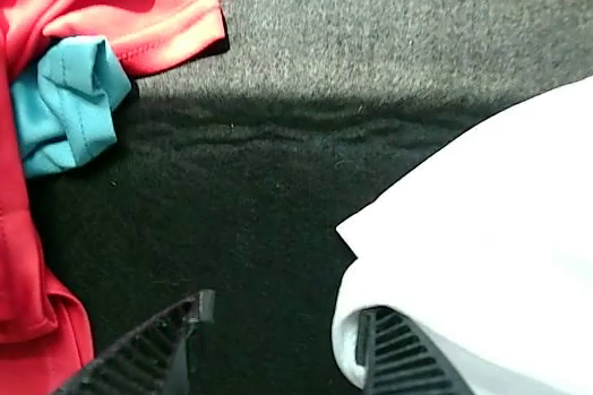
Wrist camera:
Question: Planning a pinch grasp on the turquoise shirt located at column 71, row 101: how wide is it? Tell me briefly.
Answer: Close to 1.8 inches.

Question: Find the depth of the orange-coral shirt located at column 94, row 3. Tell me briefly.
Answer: 8.2 inches or so.

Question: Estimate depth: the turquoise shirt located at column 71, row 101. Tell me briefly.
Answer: About 8.1 inches from the camera.

